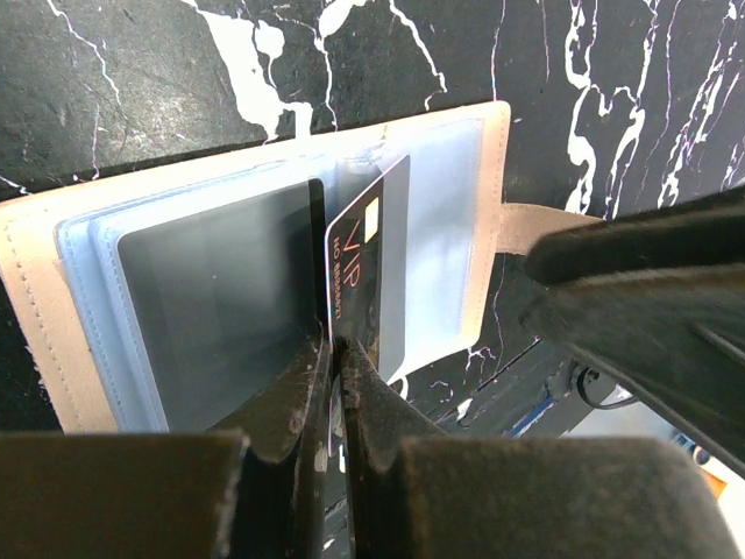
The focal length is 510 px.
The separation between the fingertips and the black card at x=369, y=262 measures 2.6 centimeters.
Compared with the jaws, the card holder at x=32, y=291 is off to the left.
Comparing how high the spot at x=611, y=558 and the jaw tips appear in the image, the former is lower.
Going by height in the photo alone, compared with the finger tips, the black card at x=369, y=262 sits higher.
